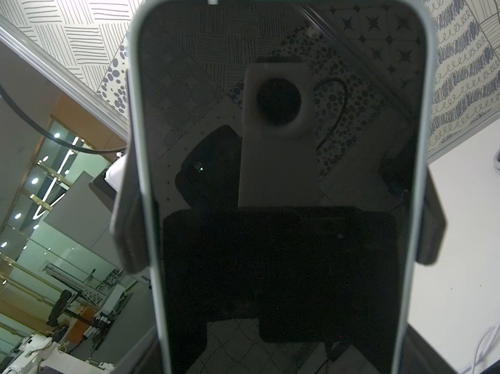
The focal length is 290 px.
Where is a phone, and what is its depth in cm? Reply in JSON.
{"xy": [283, 84], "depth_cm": 7.0}
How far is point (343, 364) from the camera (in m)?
0.08
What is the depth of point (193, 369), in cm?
8.5
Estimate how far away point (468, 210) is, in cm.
44.1
